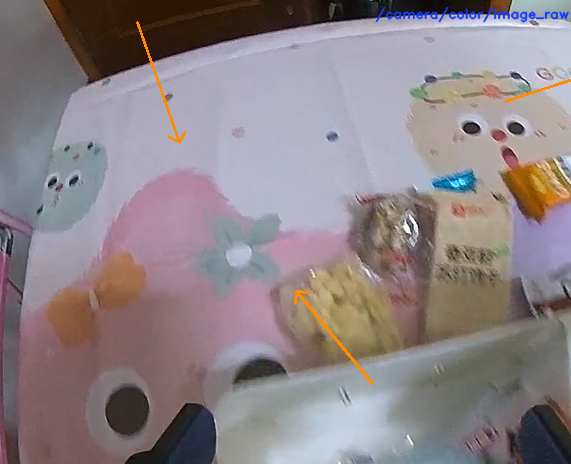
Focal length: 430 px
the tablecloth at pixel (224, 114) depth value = 41.3 centimeters.
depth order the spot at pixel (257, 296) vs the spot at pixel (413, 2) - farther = The spot at pixel (413, 2).
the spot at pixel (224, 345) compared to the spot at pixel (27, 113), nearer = The spot at pixel (224, 345).
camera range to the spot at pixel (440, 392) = 24.5 centimeters.
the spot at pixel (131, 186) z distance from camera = 39.4 centimeters.
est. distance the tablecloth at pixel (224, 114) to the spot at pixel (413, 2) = 85.7 centimeters.
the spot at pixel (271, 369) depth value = 28.9 centimeters.
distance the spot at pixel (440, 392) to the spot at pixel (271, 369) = 11.7 centimeters.
